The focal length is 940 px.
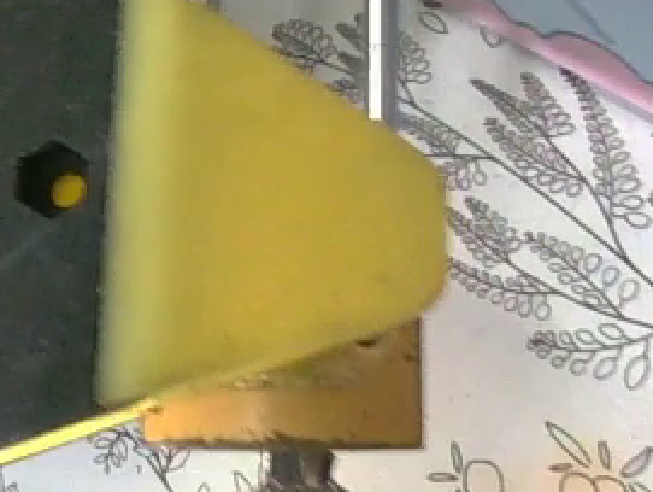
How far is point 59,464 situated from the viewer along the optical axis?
15.4 centimetres

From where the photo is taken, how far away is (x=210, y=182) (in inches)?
2.99

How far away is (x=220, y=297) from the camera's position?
76 millimetres

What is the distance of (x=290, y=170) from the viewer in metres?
0.082

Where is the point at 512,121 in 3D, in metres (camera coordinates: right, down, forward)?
(0.029, -0.019, 0.149)

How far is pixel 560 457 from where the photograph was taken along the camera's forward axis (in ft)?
0.427

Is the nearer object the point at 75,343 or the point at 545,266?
the point at 75,343

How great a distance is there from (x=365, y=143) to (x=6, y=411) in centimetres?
4.0

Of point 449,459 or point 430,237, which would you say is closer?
point 430,237

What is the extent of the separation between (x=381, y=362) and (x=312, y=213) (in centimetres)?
2.1

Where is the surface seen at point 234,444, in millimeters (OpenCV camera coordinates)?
(-9, 20, 94)

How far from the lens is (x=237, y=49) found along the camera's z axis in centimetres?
7.9

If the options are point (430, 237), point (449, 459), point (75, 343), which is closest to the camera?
point (75, 343)

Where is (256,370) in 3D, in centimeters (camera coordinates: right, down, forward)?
(-0.6, 1.0, 7.8)

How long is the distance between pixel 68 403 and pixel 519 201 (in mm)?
90

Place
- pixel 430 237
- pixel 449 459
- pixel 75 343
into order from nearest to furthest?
pixel 75 343 < pixel 430 237 < pixel 449 459

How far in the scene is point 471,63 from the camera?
0.154 meters

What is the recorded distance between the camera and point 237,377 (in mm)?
77

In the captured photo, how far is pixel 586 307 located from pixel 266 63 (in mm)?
73

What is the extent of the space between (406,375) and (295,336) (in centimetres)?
2.0

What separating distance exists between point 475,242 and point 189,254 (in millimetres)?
78

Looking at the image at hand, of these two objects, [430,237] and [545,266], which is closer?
[430,237]

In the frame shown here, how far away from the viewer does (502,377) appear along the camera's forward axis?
13.6 cm
